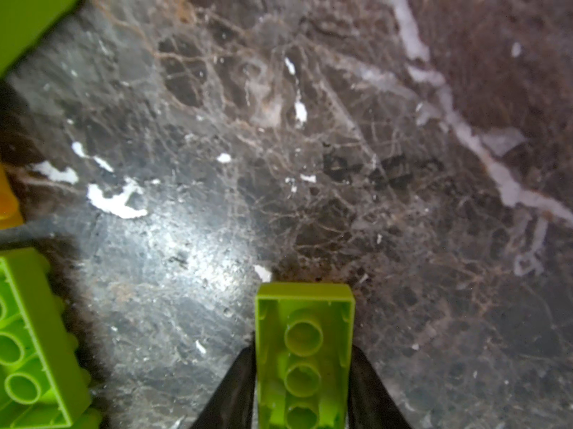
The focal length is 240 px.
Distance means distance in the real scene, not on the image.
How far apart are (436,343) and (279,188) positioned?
83mm

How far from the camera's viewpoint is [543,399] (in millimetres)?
92

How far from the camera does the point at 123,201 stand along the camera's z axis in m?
0.088

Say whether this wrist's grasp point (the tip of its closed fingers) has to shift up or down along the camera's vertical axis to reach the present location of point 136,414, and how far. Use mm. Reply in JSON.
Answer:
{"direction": "down", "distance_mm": 29}

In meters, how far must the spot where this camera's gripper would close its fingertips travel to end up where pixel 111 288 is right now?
0.077

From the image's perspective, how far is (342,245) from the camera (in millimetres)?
86

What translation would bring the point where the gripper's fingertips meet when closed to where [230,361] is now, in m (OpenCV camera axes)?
(-0.028, 0.003, 0.005)

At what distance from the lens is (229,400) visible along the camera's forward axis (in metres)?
0.066

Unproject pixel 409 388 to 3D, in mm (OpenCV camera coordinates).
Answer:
(51, 67, 96)

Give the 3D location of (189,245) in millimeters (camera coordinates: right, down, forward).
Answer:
(-35, 11, 90)

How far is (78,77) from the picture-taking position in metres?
0.081

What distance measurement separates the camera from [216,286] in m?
0.092

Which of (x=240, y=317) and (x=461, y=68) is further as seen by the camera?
(x=240, y=317)

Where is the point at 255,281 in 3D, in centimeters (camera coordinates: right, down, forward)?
(-1.1, 2.4, 9.1)

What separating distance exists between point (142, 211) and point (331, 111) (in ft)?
0.239

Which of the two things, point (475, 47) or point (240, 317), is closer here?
point (475, 47)

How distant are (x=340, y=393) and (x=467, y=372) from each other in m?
0.058

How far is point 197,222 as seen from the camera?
8.8 centimetres

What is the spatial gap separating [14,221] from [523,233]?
177mm

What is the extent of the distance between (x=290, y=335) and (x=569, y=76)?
11.3cm

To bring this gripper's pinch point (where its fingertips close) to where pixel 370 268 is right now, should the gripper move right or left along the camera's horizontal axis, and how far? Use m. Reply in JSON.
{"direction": "right", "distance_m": 0.025}

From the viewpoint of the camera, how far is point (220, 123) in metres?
0.081

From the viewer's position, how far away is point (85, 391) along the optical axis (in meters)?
0.098
